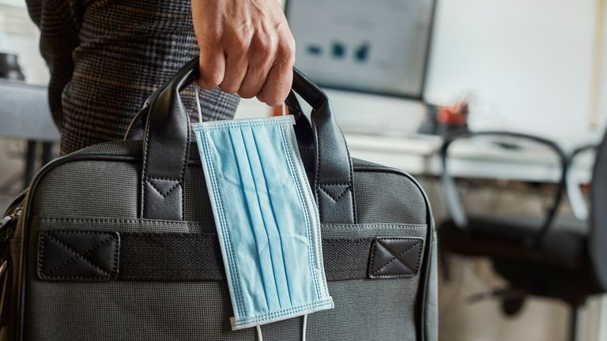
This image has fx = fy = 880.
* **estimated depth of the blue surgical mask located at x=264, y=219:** 77 centimeters
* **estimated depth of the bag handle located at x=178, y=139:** 73 centimeters
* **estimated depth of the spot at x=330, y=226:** 79 centimeters
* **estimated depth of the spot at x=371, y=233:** 82 centimeters
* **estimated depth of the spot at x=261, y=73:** 77 centimeters
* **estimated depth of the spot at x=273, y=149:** 79 centimeters
